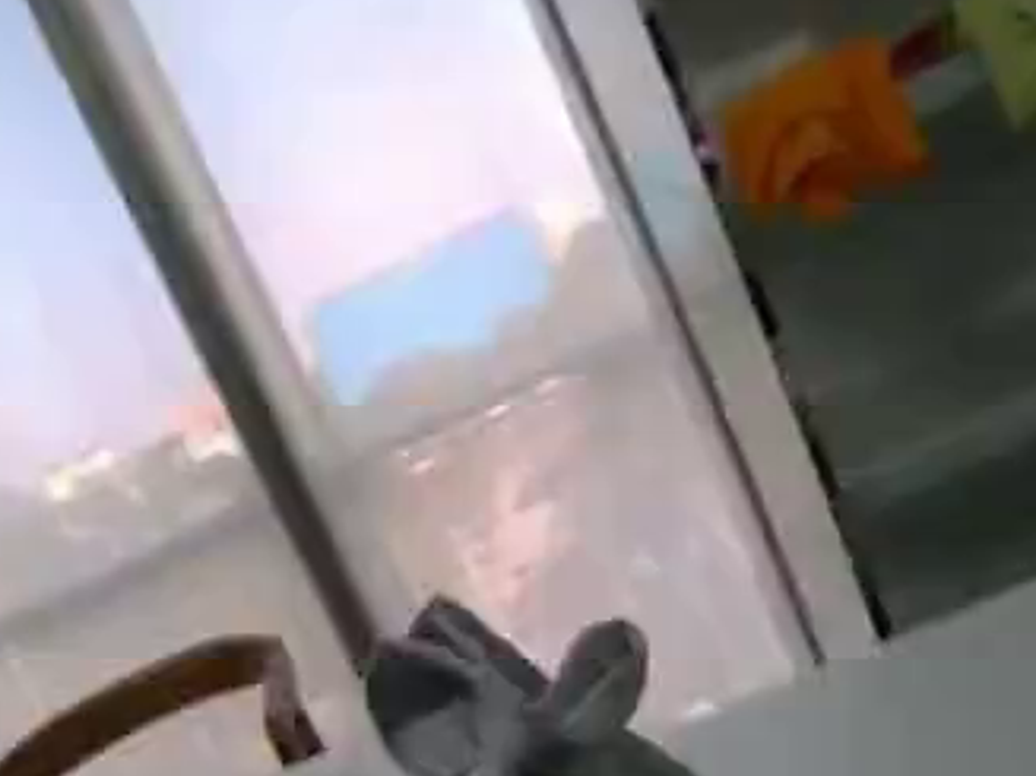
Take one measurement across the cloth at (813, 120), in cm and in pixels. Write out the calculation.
True span ≈ 15.6 cm
Edge pixels: (793, 66), (847, 211)
Span in pixels = √((847 - 793)² + (211 - 66)²) = 155 px
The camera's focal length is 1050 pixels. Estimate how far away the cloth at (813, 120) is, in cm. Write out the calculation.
Depth = focal length · true span / span in pixels = 1050 · 15.6 / 155 = 105.7 cm
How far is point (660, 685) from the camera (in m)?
1.82
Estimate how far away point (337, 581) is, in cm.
183.9
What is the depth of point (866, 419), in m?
1.31
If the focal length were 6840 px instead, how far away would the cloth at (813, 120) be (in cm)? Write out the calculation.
Depth = focal length · true span / span in pixels = 6840 · 15.6 / 155 = 688.4 cm
